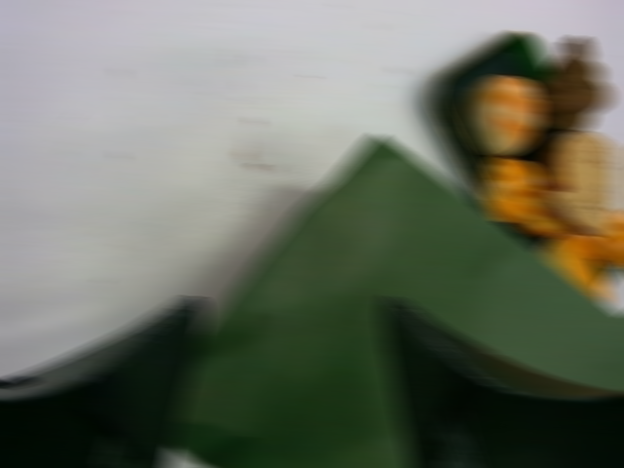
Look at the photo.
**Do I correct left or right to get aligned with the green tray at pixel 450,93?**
Right.

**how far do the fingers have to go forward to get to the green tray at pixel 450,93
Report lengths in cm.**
30.0 centimetres.

